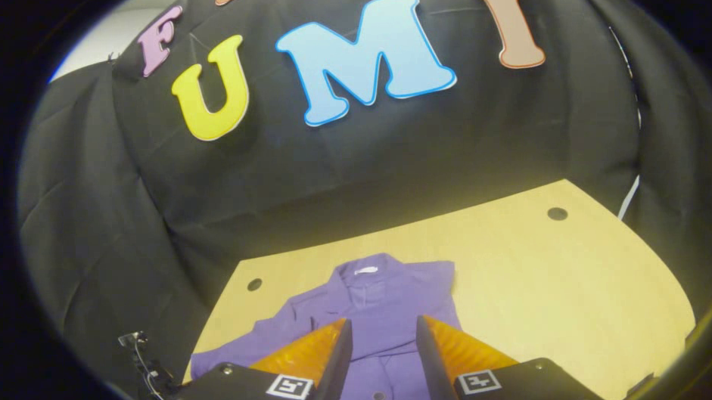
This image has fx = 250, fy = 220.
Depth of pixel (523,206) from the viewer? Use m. I'd estimate 0.536 m.
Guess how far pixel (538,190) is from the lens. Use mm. 567 mm or so.
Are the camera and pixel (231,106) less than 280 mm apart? nope
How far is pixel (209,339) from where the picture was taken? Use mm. 439 mm.
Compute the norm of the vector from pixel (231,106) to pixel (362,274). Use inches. That's roughly 22.8 in.
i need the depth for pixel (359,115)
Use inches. It's about 20.3 in away.
